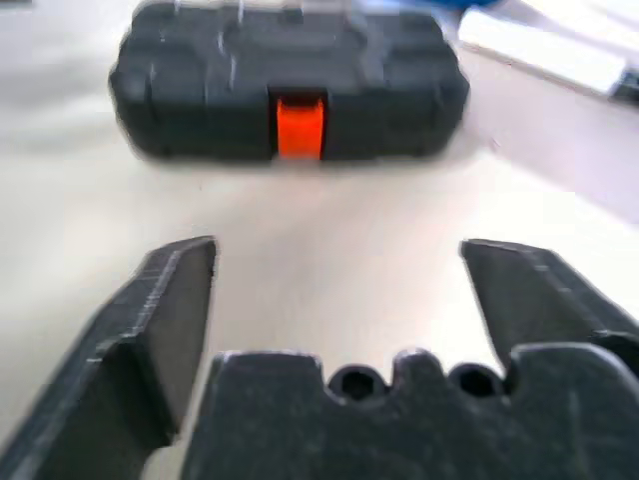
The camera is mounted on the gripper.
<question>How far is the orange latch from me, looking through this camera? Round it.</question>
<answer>24 centimetres</answer>
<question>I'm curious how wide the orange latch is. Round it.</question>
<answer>3 centimetres</answer>
